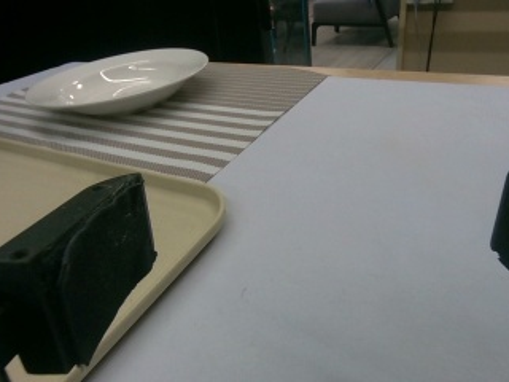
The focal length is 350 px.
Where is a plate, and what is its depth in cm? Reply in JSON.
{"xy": [115, 85], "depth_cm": 47.6}
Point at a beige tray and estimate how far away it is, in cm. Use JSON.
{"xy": [19, 179], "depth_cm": 29.7}
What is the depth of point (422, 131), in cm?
30.8
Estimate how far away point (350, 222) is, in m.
0.219
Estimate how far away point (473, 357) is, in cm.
14.2
